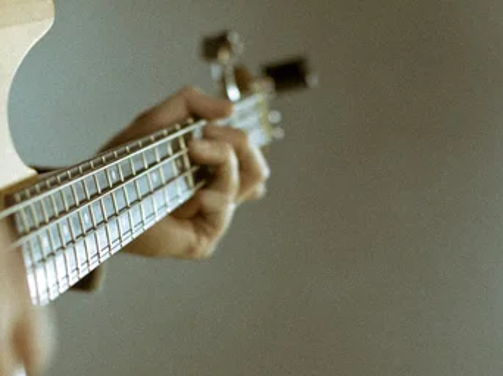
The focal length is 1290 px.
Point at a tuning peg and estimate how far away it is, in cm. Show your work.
Pixel: (224, 62)
Edges: (221, 33), (230, 99)
Size in pixels = √((230 − 221)² + (99 − 33)²) = 67 px
Actual size ≈ 4.9 cm
Depth = focal length × actual size ÷ size in pixels = 1290 × 4.9 ÷ 67 = 94.3 cm
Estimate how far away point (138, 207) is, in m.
0.752
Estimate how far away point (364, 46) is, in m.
1.197
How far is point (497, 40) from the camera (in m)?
1.264
